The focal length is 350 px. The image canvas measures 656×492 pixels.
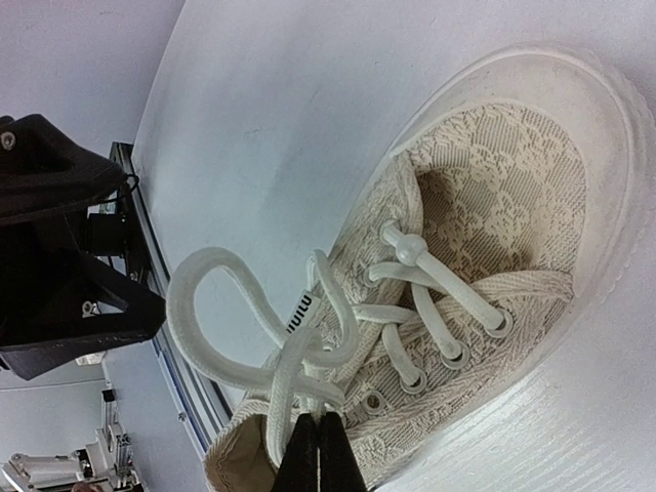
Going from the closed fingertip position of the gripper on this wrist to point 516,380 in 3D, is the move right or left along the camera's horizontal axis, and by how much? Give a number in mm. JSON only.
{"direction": "right", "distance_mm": 58}

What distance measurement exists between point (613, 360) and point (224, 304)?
0.277 m

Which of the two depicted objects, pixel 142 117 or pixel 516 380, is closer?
pixel 516 380

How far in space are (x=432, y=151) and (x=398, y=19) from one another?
4.55 inches

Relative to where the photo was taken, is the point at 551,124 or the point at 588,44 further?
the point at 588,44

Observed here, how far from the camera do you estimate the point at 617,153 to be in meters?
0.065

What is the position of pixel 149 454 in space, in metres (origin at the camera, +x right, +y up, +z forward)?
(-0.309, -0.375, 0.510)

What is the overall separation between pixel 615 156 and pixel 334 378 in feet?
0.351

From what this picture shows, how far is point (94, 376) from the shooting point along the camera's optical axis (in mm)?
1474

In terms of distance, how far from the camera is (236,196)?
11.11 inches

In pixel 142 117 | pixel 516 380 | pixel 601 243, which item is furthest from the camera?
pixel 142 117

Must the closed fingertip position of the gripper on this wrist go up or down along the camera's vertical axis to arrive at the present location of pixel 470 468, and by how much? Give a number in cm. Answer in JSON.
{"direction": "down", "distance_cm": 5.6}

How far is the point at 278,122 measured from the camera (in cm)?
24.3

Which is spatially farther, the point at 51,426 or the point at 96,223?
the point at 51,426

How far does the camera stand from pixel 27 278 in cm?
12.3

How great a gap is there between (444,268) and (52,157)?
135 millimetres

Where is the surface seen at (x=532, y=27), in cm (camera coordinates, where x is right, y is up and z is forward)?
(9.4, 9.8, 11.7)

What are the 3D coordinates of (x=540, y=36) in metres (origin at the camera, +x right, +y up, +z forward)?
(0.096, 0.092, 0.115)

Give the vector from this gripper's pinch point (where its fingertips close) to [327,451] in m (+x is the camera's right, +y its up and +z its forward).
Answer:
(-0.001, 0.004, -0.022)

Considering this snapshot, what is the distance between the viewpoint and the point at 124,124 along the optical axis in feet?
1.727

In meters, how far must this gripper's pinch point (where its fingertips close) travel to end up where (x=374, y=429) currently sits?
0.022

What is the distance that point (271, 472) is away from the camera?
17.2 centimetres

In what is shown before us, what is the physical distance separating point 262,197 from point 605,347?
0.748 feet

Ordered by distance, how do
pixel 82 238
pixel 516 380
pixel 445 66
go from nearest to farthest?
pixel 516 380 → pixel 445 66 → pixel 82 238

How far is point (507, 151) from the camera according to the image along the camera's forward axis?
92 millimetres

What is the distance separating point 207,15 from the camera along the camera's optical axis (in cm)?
35.4

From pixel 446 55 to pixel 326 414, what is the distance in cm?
16.4
